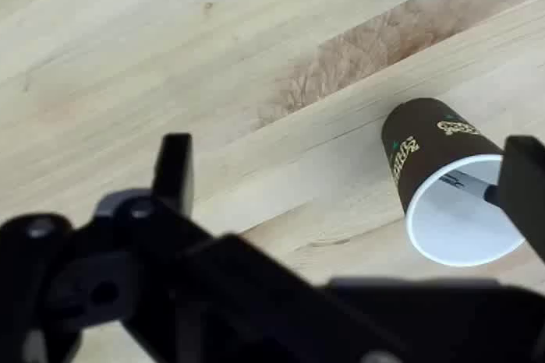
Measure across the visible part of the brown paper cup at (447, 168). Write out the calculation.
True span ≈ 12.7 cm
Edge pixels: (429, 98), (472, 266)
Span in pixels = √((472 − 429)² + (266 − 98)²) = 173 px
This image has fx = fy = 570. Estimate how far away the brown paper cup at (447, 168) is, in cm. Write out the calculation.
Depth = focal length × true span / span in pixels = 570 × 12.7 / 173 = 41.8 cm
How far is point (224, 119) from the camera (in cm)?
44.9
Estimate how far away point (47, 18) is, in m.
0.40
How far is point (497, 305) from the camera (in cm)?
9.1
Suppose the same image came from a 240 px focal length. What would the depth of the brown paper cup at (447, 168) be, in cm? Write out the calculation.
Depth = focal length × true span / span in pixels = 240 × 12.7 / 173 = 17.6 cm
